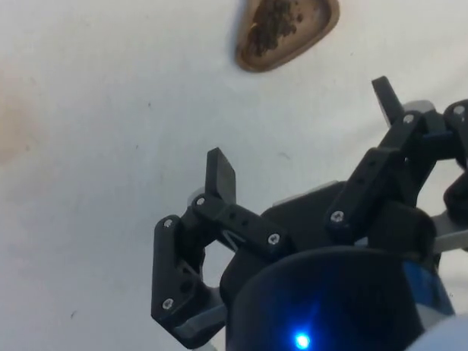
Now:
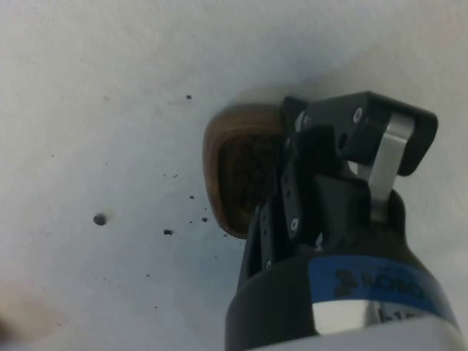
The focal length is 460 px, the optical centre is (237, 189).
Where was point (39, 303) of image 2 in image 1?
[24, 114]
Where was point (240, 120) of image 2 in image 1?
out of view
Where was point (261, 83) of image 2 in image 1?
out of view
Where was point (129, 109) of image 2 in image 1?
out of view
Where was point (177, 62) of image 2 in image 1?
out of view
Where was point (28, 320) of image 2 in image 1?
out of view
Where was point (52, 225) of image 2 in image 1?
[95, 16]
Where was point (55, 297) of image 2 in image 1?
[45, 109]
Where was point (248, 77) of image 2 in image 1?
out of view
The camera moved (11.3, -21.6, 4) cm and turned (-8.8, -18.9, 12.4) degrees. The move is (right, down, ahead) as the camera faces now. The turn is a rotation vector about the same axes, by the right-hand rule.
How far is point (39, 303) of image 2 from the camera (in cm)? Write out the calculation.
In image 1: (24, 114)
Lens distortion: small
Corrected for the turn = (24, 114) rotated by (8.8, 18.9, -12.4) degrees = (167, 79)
Parallax in y = 79 - 303 = -224 px
Pixels from centre = 79 - 189 = -110 px
Depth = (focal length * move down - pixels from centre * move ahead) / parallax = (460 * (-21.6) - (-110) * 4) / (-224) = (-9936 - (-440)) / (-224) = -9496 / (-224) = 42.4 cm
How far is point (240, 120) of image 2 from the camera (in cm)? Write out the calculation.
In image 1: out of view, so can't triangulate
Depth ≈ 27.0 cm
